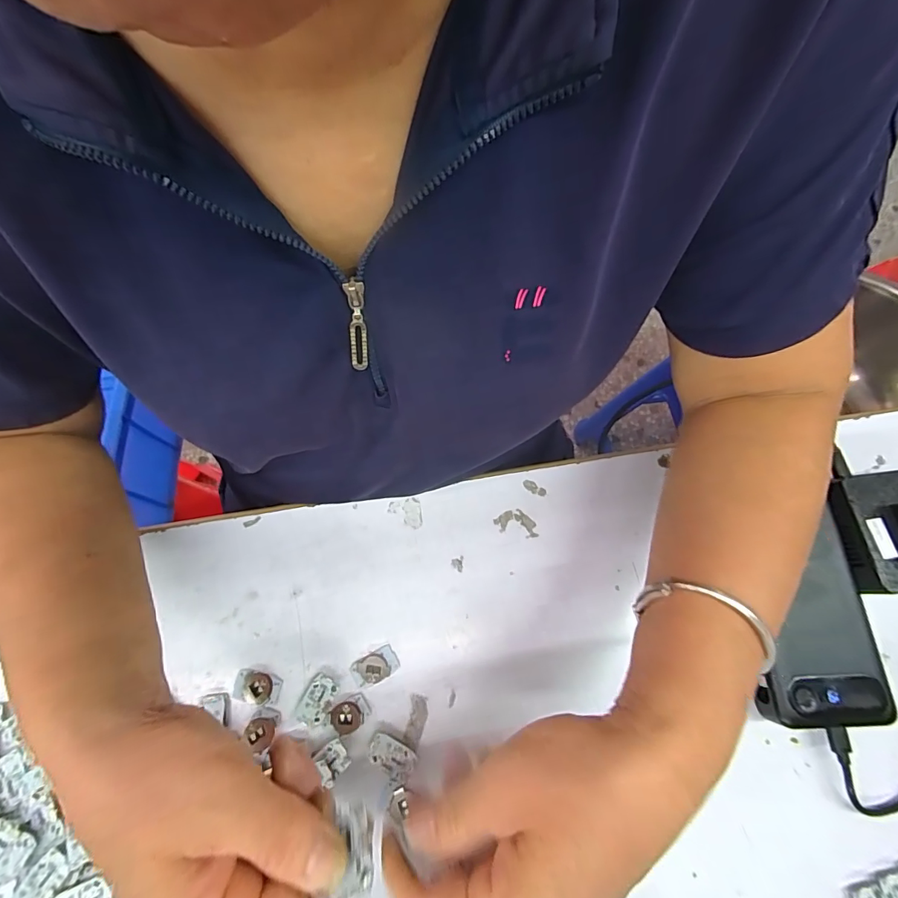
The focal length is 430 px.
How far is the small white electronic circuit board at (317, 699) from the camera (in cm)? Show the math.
Edges: (331, 671), (304, 725)
Actual size ≈ 3.9 cm
Apparent size = √((331 − 304)² + (725 − 671)²) = 60 px
Depth = focal length × actual size ÷ apparent size = 430 × 3.9 ÷ 60 = 27.9 cm
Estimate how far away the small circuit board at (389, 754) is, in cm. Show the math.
Edges: (369, 742), (413, 768)
Actual size ≈ 3.2 cm
Apparent size = √((413 − 369)² + (768 − 742)²) = 51 px
Depth = focal length × actual size ÷ apparent size = 430 × 3.2 ÷ 51 = 27.0 cm
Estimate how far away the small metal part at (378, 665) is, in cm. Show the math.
Edges: (356, 678), (396, 654)
Actual size ≈ 3.0 cm
Apparent size = √((396 − 356)² + (678 − 654)²) = 47 px
Depth = focal length × actual size ÷ apparent size = 430 × 3.0 ÷ 47 = 27.4 cm
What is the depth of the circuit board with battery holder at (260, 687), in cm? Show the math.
Edges: (235, 680), (278, 694)
Actual size ≈ 3.0 cm
Apparent size = √((278 − 235)² + (694 − 680)²) = 45 px
Depth = focal length × actual size ÷ apparent size = 430 × 3.0 ÷ 45 = 28.7 cm
